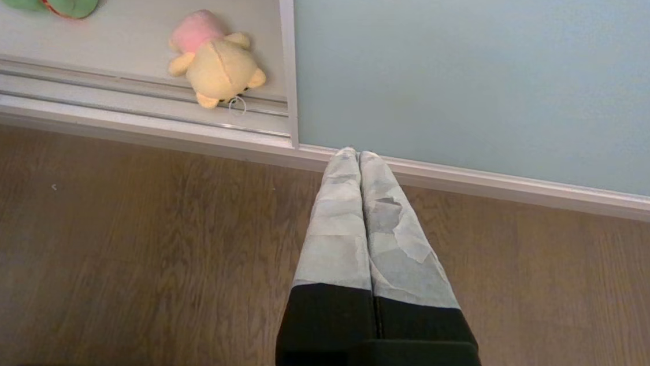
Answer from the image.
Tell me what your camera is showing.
I see my gripper pointing at the edge of a pale blue sliding panel above a brown floor, with soft toys in the open space to the left.
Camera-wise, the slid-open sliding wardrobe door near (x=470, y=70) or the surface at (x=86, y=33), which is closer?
The slid-open sliding wardrobe door near (x=470, y=70), I think.
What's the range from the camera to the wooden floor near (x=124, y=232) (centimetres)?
The wooden floor near (x=124, y=232) sits about 67.7 cm away.
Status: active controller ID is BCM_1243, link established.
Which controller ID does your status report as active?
The active controller ID is BCM_1243.
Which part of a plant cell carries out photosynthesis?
The chloroplast
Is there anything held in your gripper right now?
No, my gripper's fingers are closed together with nothing visible between them.
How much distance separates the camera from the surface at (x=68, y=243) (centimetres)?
Estimated at 66.4 cm.
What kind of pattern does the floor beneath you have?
A brown wood grain
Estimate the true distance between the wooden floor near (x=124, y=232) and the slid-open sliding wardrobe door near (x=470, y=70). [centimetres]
About 63.0 cm.
